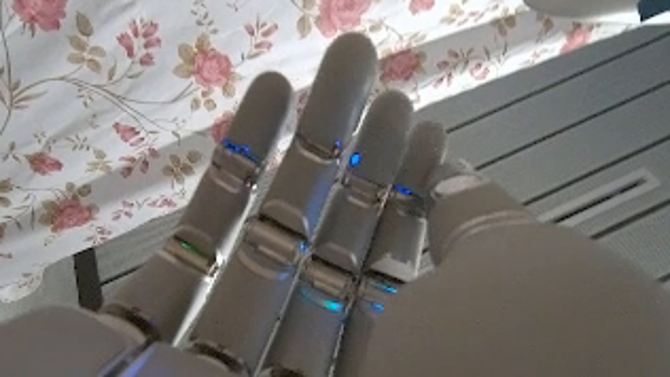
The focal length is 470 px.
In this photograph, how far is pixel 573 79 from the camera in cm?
193.9

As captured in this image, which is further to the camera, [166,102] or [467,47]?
[467,47]

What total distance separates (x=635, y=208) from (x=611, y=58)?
0.64 m

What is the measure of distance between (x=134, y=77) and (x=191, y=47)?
85mm

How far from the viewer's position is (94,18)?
1.937 ft

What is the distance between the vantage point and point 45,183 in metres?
0.69

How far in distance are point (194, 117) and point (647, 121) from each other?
1.69m

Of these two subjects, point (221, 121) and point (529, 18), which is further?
point (529, 18)

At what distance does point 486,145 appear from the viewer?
1811mm

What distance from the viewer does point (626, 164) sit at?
170.1 cm

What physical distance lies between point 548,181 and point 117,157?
1443 millimetres

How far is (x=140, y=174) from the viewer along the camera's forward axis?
0.74 meters

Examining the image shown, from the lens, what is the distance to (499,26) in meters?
0.82

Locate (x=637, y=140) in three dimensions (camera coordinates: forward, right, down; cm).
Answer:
(174.4, 103.5, -13.5)

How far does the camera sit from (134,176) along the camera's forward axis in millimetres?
741

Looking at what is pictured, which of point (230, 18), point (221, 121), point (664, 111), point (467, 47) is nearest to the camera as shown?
point (230, 18)

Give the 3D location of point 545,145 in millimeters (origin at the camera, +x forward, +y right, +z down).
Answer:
(1775, 743, -127)

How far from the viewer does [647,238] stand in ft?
5.00

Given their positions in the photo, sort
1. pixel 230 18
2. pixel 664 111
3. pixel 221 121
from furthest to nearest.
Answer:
1. pixel 664 111
2. pixel 221 121
3. pixel 230 18

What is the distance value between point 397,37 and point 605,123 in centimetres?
135.5

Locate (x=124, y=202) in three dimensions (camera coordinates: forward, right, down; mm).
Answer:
(764, -349, 23)

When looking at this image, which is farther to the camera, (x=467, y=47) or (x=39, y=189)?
(x=467, y=47)

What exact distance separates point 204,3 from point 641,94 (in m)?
1.78
